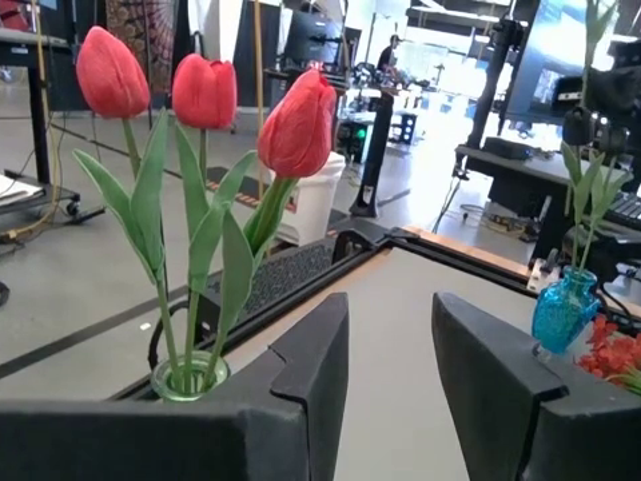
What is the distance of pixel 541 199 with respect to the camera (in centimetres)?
135.4

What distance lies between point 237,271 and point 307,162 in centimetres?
7.6

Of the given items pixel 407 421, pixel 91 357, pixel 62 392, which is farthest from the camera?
pixel 91 357

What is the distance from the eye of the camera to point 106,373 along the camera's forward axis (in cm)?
162.6

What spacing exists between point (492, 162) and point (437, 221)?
2394 mm

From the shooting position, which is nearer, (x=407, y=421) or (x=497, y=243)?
(x=407, y=421)

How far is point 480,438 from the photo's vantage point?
76 mm

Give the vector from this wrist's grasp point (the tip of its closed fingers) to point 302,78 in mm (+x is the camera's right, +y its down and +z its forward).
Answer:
(-25, -89, 77)

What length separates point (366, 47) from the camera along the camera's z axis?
4.841m

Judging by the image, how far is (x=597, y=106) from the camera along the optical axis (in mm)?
551

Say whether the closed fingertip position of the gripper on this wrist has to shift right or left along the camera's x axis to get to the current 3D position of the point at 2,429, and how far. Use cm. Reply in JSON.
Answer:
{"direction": "left", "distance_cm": 4.4}

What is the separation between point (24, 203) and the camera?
99.15 inches

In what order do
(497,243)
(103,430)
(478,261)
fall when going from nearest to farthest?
(103,430)
(478,261)
(497,243)

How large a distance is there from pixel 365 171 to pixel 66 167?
2.353m

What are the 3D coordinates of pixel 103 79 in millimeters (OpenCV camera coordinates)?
(-120, -89, 248)

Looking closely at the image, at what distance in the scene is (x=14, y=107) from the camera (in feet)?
15.304

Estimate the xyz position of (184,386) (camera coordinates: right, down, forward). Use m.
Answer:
(-0.089, 0.097, 0.292)

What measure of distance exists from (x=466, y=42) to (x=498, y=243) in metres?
2.487

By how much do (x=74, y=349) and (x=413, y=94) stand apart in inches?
171.48

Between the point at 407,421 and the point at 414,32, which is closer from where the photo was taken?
the point at 407,421

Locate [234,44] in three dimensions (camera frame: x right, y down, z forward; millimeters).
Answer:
(-815, -1872, 4208)

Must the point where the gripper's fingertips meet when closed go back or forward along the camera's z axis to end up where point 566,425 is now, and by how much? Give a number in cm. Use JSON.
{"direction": "back", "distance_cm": 5.9}

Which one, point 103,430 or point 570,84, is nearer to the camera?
point 103,430

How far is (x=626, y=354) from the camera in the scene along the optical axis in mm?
567

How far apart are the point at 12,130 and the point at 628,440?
4.847 metres

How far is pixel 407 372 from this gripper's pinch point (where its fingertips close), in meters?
0.458

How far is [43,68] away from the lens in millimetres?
2433
